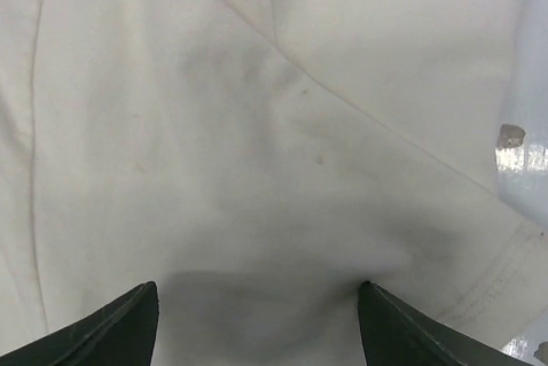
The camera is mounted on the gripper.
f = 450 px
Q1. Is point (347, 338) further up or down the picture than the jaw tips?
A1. In the picture, point (347, 338) appears further down.

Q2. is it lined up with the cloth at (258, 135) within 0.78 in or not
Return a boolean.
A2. False

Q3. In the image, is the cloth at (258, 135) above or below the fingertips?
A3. In the image, the cloth at (258, 135) is above the fingertips.

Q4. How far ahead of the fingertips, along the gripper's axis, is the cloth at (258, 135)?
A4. 3.4 cm ahead.

